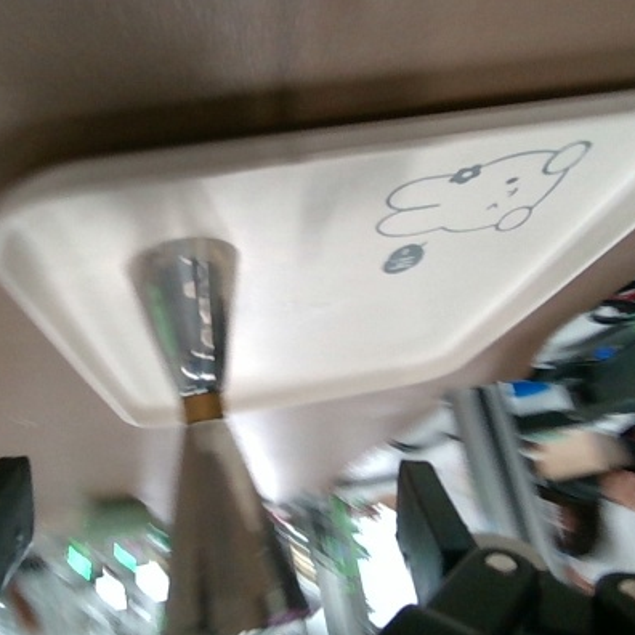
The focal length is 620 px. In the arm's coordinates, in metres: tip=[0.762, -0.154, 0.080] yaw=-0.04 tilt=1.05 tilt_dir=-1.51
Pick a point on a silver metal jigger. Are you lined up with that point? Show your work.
Silver metal jigger: pixel (233, 576)
Going straight down, the gripper lands at: (214, 496)
Offset right in the image ≈ 0.001 m
Offset up in the image ≈ -0.003 m
Image right, in the arm's axes = (cos(yaw), sin(yaw)) = (cos(-0.04), sin(-0.04)) = (0.999, -0.040)
Image up, in the arm's axes = (-sin(yaw), cos(yaw)) = (0.040, 0.999)
Move = offset right * image right + offset up * image up = 0.001 * (0.999, -0.040) + (-0.003) * (0.040, 0.999) = (0.001, -0.003) m
New position = tip + move = (0.762, -0.154) + (0.001, -0.003) = (0.763, -0.157) m
Length of the move = sqrt(0.001^2 + (-0.003)^2) = 0.003 m
Lined up (within 0.02 m)? 0.003 < 0.02, so yes
